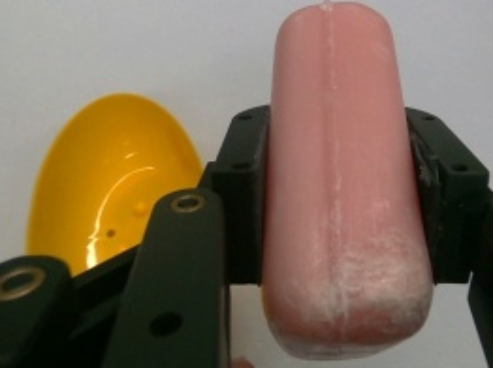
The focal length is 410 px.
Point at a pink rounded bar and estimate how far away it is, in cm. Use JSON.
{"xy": [347, 269], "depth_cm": 7.4}
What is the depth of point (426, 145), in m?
0.090
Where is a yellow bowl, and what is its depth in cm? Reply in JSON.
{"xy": [123, 158], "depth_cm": 19.6}
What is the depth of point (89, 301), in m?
0.068
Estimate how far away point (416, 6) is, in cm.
30.6
